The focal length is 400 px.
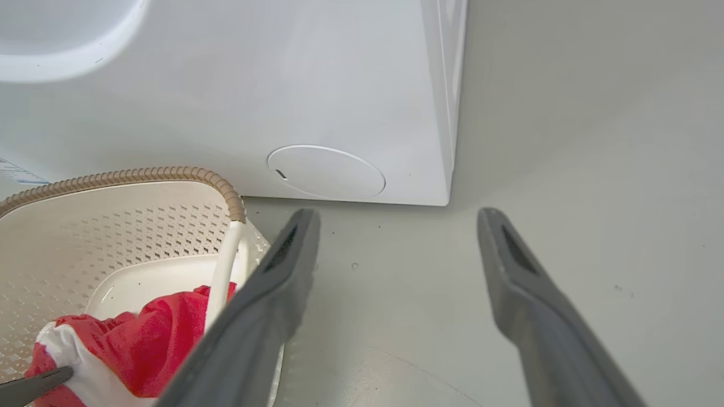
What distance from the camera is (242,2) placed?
220mm

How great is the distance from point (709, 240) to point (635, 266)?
0.076 meters

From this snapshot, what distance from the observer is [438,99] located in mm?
290

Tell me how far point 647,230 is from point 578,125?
14.1cm

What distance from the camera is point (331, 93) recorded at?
279mm

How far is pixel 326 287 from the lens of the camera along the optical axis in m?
0.441

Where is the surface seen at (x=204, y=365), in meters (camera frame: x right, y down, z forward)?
(-0.026, 0.027, 0.068)

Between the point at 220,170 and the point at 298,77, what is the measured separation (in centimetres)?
19.4

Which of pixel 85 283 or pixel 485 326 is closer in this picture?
pixel 485 326

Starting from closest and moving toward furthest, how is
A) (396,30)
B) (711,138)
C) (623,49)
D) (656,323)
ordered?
1. (396,30)
2. (656,323)
3. (711,138)
4. (623,49)

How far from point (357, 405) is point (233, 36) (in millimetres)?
330

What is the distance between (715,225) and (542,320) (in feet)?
1.377

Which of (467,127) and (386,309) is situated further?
(467,127)

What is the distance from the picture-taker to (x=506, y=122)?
475mm

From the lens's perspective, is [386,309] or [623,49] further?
[623,49]

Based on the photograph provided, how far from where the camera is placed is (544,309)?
77 millimetres

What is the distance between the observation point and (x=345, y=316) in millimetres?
421

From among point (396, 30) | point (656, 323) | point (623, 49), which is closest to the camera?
point (396, 30)

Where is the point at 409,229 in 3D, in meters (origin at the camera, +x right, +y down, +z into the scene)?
(0.053, 0.028, 0.445)

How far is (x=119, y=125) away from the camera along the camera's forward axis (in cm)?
37.2

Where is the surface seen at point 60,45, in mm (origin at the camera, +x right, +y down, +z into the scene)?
(-227, -119, 308)

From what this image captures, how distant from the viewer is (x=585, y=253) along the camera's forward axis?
1.254 ft

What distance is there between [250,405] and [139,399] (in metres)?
0.383
